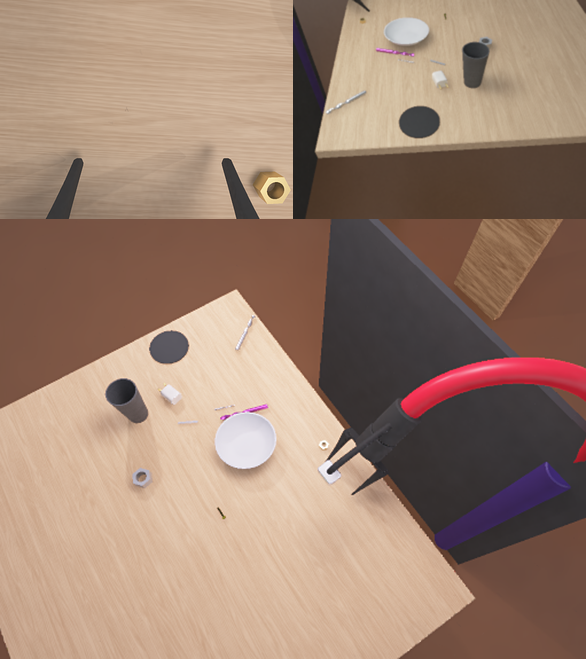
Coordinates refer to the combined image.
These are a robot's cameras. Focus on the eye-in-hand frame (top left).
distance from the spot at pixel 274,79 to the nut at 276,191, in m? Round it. ~0.08 m.
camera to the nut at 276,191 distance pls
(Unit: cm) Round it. ~15 cm.
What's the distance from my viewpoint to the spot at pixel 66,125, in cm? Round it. ~15 cm.
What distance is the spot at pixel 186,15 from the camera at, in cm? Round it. ~14 cm.
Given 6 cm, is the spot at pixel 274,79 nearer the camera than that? No.
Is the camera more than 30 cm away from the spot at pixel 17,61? No.
